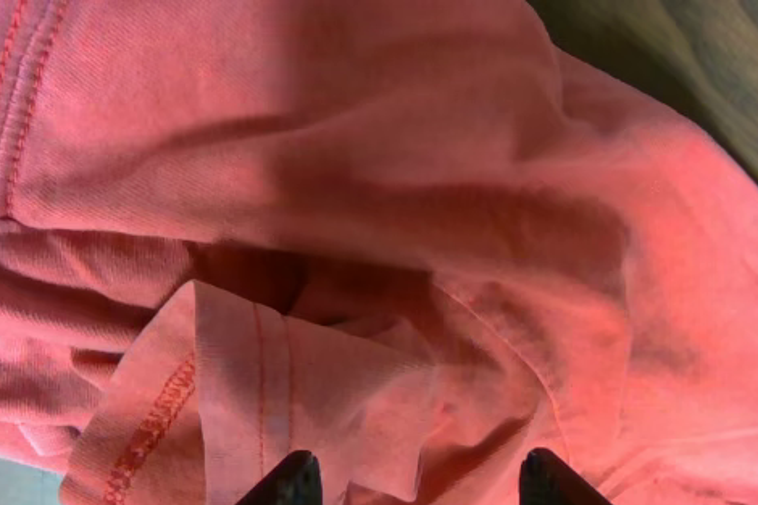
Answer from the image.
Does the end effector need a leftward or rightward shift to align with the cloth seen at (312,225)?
left
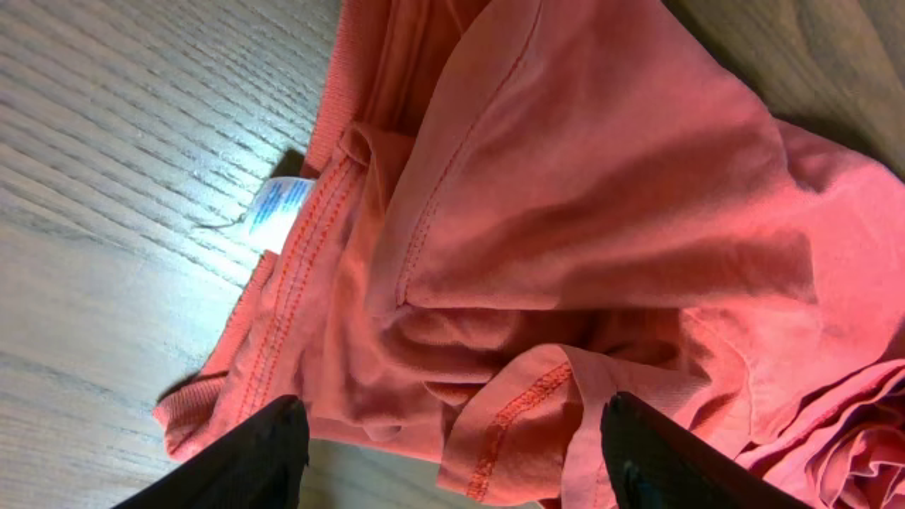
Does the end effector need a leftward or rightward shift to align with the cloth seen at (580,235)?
right
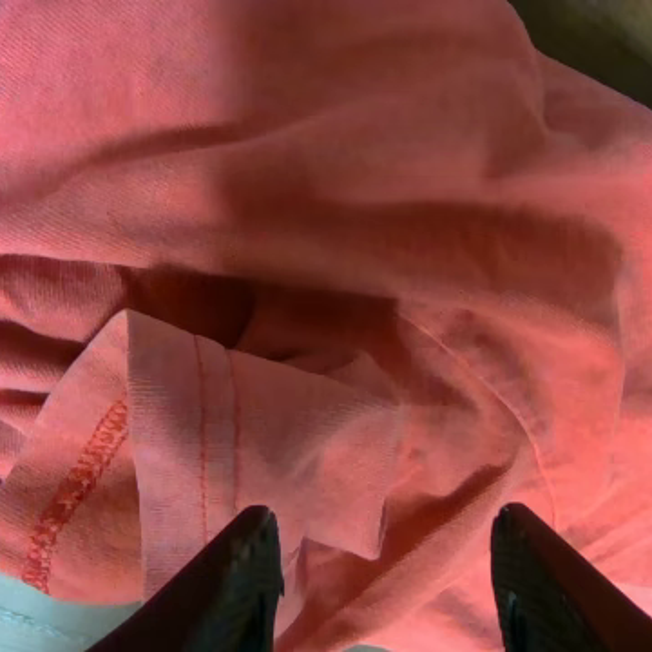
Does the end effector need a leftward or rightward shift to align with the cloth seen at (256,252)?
left
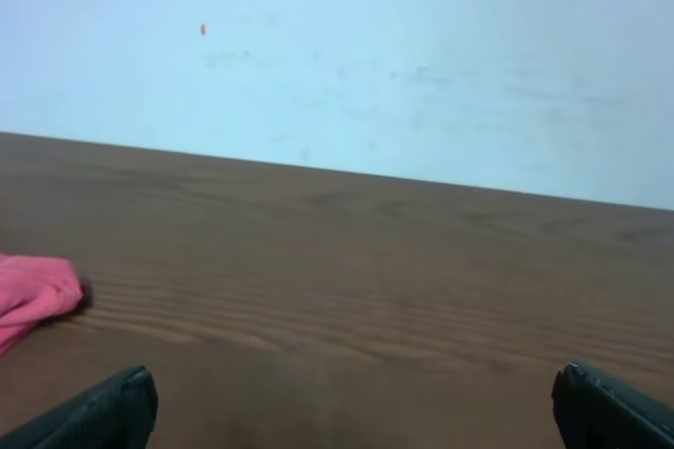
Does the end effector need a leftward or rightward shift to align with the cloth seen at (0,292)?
left
